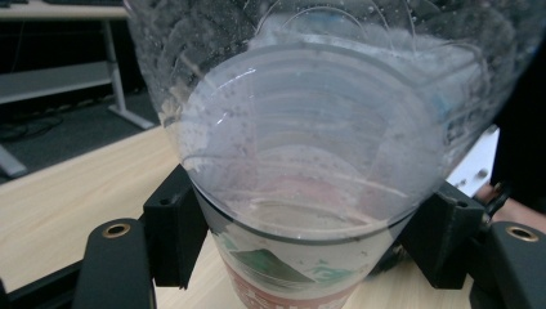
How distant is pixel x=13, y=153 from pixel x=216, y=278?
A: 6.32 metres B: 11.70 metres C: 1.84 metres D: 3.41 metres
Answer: C
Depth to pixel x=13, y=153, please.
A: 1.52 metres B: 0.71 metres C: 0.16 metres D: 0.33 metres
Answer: A
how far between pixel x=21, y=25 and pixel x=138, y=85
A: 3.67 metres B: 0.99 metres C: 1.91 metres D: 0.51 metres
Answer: B
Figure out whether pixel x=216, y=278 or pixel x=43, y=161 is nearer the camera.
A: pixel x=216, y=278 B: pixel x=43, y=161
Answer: A
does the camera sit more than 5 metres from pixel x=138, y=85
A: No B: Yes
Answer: A
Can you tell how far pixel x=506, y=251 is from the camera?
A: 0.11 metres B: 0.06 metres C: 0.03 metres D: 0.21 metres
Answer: B
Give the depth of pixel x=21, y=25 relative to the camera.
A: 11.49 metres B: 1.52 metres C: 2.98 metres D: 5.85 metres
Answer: B
